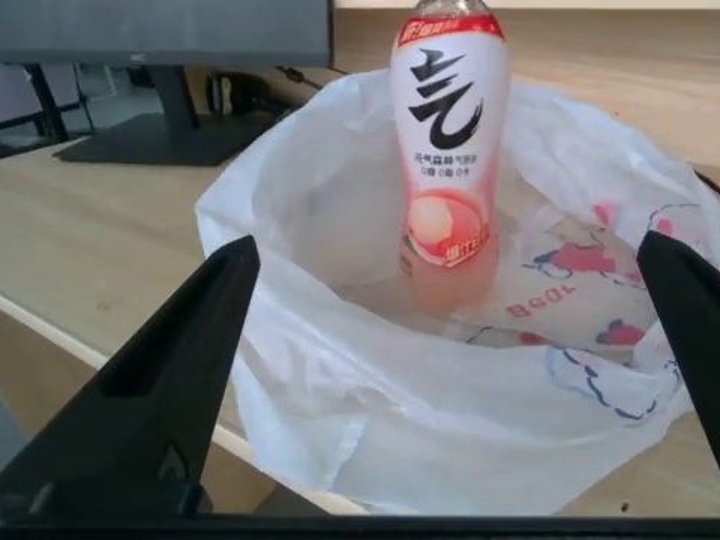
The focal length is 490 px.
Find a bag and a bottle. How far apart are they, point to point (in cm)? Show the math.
Bag: at (470, 413), depth ≈ 21.5 cm
Bottle: at (450, 51), depth ≈ 24.2 cm
Difference across the image ≈ 17.1 cm
Depth difference = 24.2 − 21.5 = 2.7 cm
Total distance = √(difference across the image² + depth difference²) = √(17.1² + 2.7²) = 17.3 cm
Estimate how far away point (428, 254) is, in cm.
30.6
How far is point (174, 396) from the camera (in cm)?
7.6
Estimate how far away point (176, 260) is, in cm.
40.8
